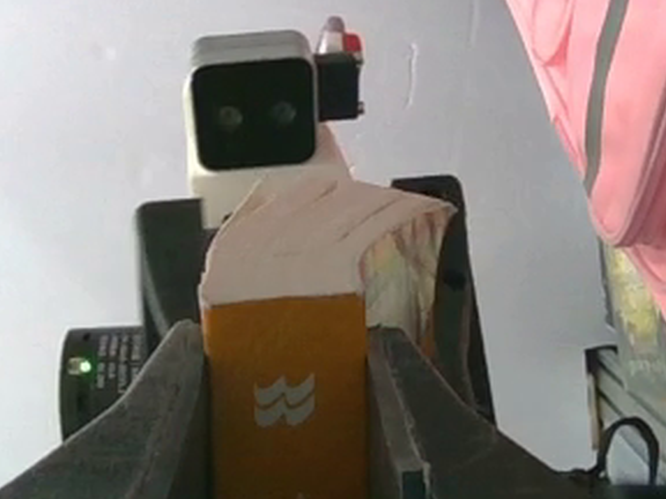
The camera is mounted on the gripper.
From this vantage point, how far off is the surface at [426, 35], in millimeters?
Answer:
About 878 mm from the camera.
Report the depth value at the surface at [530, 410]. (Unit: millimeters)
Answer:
About 928 mm from the camera.
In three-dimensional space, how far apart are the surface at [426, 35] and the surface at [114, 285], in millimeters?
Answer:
approx 359 mm
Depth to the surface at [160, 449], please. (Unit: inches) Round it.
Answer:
The depth is 4 in.
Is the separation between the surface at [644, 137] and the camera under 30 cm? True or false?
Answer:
False.
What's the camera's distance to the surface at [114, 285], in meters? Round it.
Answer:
The surface at [114, 285] sits about 0.91 m away.
